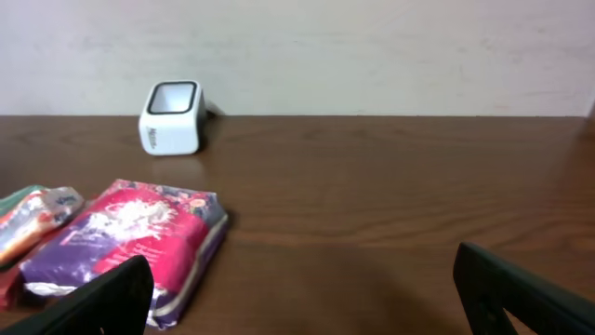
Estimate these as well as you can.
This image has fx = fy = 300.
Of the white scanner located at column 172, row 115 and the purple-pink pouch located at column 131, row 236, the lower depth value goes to the purple-pink pouch.
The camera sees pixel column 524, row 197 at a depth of 37.9 centimetres.
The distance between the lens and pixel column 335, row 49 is 53.4 centimetres.
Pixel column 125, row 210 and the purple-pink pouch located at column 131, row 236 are 4.6 centimetres apart.
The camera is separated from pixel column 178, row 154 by 48.2 centimetres.
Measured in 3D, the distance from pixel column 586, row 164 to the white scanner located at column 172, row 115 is 62.0 centimetres.
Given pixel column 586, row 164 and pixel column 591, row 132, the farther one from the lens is pixel column 591, row 132.
